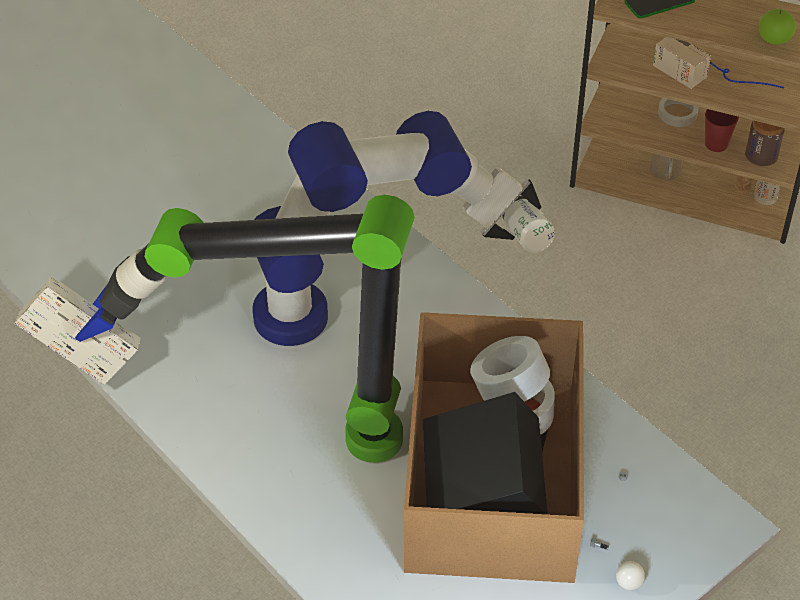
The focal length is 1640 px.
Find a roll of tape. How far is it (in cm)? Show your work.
Pixel: (507, 360)
Edge pixels: (477, 387), (542, 355)
Size in the image = sqrt((542 - 477)^2 + (387 - 355)^2) = 72 px
Actual size: about 11.2 cm
Distance from the camera = focal length * actual size / size in the image = 1640 * 11.2 / 72 = 255.1 cm
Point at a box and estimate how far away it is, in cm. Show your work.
Pixel: (485, 458)
Edge pixels: (425, 458), (541, 452)
Size in the image = sqrt((541 - 425)^2 + (458 - 452)^2) = 116 px
Actual size: about 17.5 cm
Distance from the camera = focal length * actual size / size in the image = 1640 * 17.5 / 116 = 247.4 cm
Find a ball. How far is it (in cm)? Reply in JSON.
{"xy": [630, 575], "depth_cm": 244.7}
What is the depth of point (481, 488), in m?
2.41
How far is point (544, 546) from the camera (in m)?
2.42
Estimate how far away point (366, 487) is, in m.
2.60
